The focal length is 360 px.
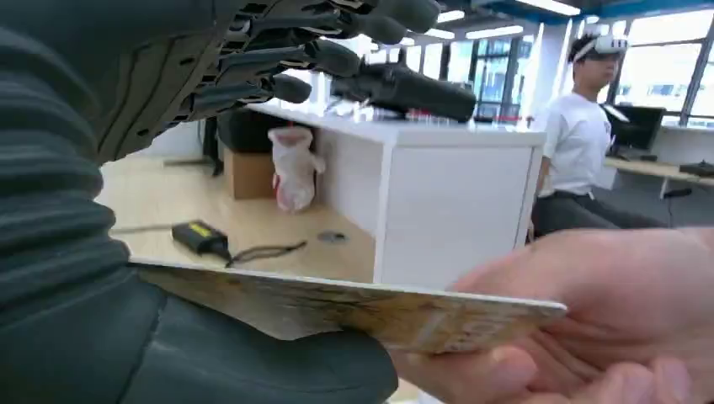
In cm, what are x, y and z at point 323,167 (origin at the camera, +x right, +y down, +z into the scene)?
(-10.3, -9.9, 88.6)

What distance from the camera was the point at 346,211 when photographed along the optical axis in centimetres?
86.0

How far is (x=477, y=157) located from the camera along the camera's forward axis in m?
0.371

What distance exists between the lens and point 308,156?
33.69 inches

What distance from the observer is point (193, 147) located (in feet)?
4.399

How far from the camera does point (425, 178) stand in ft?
1.157

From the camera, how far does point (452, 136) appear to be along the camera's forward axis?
0.349m

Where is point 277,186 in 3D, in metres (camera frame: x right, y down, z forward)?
(-0.219, -0.055, 0.900)

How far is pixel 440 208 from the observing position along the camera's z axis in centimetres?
37.2

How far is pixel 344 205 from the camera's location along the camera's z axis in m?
0.866

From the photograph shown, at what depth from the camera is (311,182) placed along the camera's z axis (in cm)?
89.2
